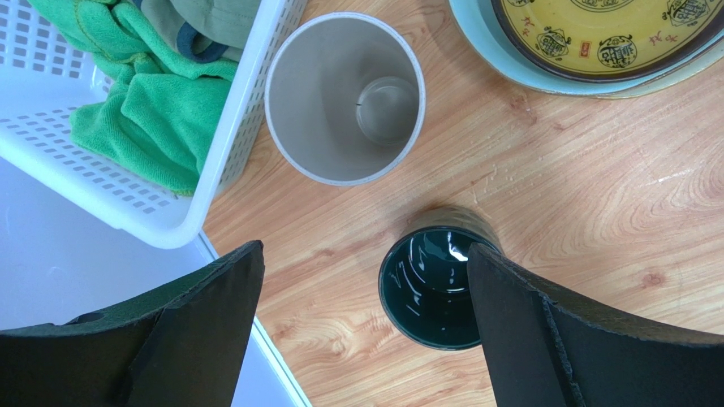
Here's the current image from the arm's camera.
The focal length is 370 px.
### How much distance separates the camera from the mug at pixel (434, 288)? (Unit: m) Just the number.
0.320

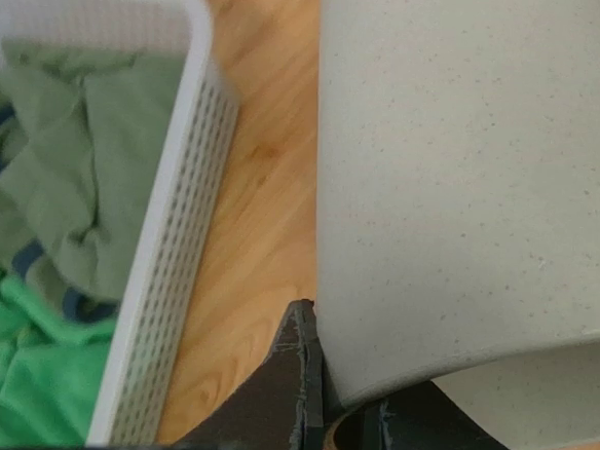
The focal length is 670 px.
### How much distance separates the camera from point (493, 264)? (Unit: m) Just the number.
0.090

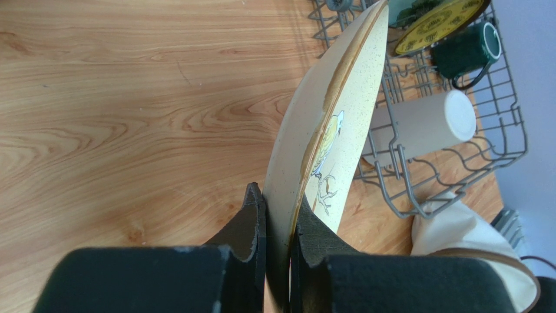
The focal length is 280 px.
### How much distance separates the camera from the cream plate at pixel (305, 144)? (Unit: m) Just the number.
0.098

